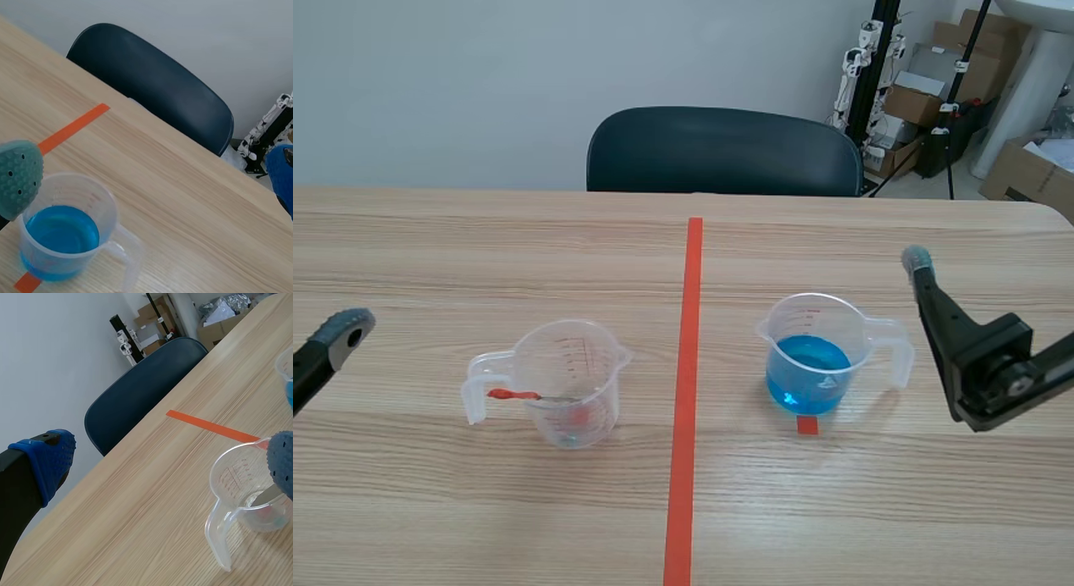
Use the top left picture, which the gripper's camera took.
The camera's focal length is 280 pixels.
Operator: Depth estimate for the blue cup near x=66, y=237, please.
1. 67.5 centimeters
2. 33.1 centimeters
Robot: 2
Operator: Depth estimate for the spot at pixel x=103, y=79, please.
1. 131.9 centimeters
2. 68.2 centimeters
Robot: 2
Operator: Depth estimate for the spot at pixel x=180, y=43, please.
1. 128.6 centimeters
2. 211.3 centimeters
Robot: 1
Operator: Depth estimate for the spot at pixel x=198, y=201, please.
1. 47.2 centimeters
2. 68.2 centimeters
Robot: 1
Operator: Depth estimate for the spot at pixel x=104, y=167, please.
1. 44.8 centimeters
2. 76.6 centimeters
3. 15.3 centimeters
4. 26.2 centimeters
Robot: 1
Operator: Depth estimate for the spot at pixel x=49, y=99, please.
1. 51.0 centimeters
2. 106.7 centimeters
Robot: 1
